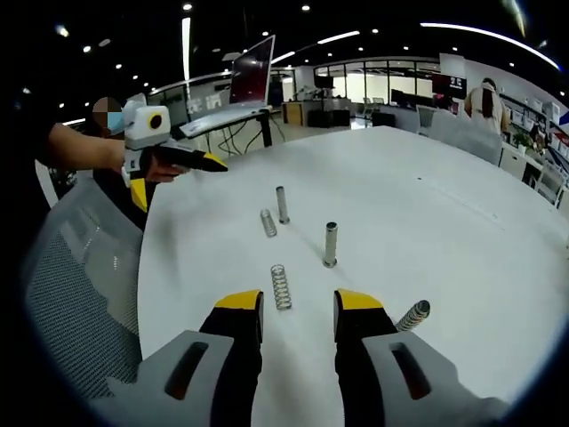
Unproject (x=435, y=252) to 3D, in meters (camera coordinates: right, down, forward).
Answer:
(0.194, 0.057, 0.198)

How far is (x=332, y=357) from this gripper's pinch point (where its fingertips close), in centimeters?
7.0

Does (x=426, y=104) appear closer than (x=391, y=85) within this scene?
Yes

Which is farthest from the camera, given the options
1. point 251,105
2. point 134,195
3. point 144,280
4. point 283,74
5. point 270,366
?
point 283,74

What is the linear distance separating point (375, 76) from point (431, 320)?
6.426m

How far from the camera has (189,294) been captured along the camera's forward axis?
0.601 ft

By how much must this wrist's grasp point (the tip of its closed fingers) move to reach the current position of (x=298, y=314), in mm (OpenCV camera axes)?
(2, 38, 36)

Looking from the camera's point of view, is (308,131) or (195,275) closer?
(195,275)

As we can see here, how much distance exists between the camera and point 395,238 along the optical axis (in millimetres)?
231

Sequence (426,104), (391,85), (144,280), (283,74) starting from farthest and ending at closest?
(283,74) → (391,85) → (426,104) → (144,280)

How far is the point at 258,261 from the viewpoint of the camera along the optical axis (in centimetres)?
22.5

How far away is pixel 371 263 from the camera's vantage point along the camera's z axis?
0.203 m

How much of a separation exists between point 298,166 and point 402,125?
4.624 m

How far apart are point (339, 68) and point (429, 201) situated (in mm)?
6629

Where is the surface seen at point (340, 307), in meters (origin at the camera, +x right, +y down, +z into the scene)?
(0.024, 0.048, 0.082)

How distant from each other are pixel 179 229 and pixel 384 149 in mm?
649

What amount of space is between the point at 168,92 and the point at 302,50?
4.266 meters

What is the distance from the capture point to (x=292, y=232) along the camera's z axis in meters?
0.266

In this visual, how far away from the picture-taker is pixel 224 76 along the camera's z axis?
4329 mm

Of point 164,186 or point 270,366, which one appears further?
point 164,186

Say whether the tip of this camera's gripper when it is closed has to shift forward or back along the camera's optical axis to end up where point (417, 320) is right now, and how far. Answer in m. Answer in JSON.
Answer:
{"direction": "back", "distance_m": 0.026}

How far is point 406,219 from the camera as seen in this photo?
0.263 metres

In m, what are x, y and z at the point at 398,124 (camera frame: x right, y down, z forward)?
(2.631, -2.127, 3.764)

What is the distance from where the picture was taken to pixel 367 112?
190.58 inches

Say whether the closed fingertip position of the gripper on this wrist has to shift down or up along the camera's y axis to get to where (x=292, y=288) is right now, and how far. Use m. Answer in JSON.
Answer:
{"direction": "down", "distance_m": 0.021}

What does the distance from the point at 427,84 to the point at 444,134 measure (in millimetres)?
4937

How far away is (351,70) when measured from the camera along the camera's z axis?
4667 millimetres
